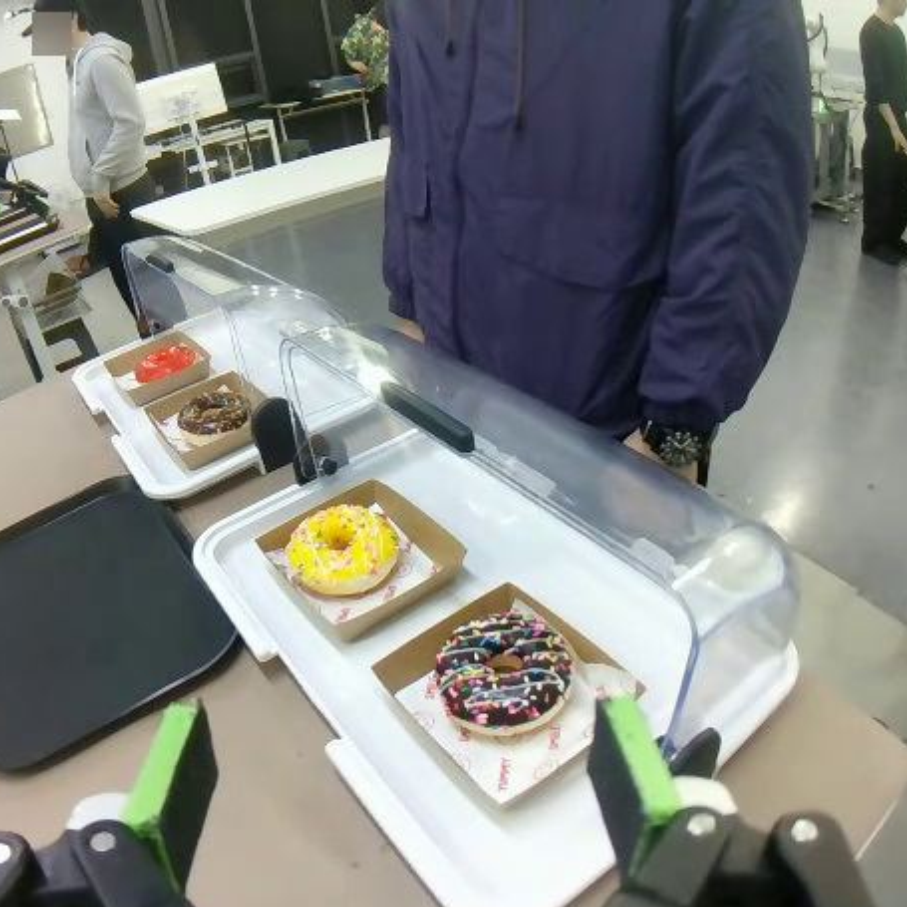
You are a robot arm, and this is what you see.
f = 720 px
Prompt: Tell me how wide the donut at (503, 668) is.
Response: 0.090 m

